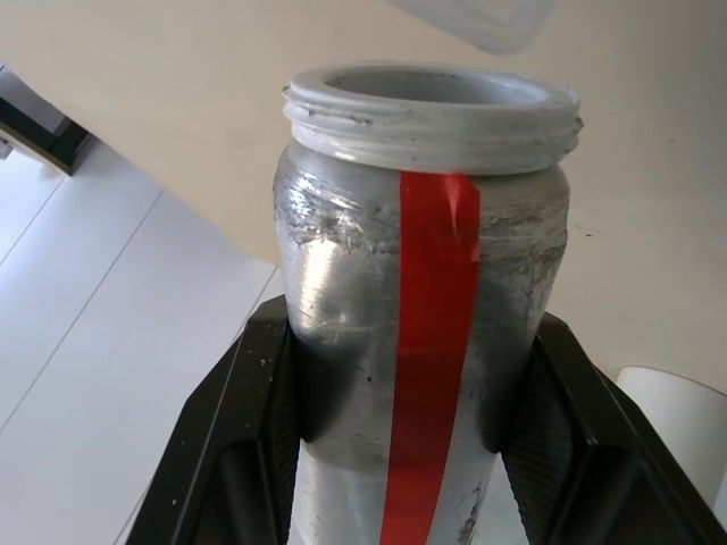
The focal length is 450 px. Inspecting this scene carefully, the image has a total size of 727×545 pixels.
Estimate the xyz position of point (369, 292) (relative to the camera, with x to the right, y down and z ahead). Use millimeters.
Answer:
(1, 2, 59)

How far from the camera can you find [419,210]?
0.183ft

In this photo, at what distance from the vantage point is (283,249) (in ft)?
0.23

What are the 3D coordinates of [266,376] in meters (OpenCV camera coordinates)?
(-0.014, 0.015, 0.065)

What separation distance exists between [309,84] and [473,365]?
0.04m

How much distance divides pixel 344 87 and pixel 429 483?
6.7 cm

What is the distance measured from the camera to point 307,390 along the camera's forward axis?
0.07 m

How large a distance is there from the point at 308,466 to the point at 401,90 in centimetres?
6.9

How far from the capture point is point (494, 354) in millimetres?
65

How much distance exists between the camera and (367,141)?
5.6 cm

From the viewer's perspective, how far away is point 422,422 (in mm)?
68

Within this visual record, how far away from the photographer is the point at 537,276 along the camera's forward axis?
6.1cm

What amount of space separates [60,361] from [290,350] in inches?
36.36

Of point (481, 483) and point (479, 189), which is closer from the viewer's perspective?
point (479, 189)

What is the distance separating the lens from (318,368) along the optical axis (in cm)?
6.9

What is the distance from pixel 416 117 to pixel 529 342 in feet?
0.12

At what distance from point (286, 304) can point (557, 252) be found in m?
0.04

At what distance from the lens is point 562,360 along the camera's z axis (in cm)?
6.8

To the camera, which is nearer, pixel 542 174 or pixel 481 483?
pixel 542 174

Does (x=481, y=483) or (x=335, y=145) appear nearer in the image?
(x=335, y=145)

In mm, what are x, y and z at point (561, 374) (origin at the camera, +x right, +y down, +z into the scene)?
(29, 15, 65)
